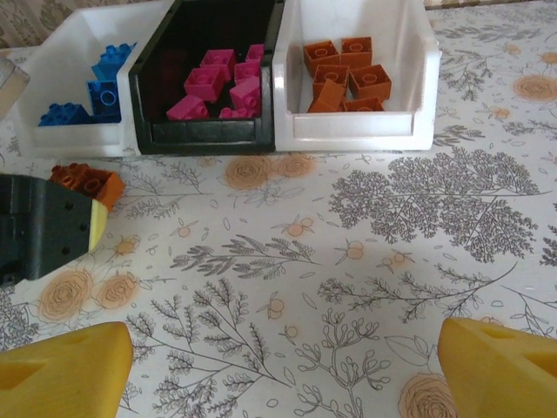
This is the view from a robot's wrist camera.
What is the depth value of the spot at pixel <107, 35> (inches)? 14.8
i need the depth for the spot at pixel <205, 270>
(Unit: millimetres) 250
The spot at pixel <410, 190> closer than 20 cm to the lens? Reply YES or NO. NO
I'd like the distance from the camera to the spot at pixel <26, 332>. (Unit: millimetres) 239
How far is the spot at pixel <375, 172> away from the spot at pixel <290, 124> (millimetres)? 82
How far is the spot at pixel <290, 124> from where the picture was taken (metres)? 0.264
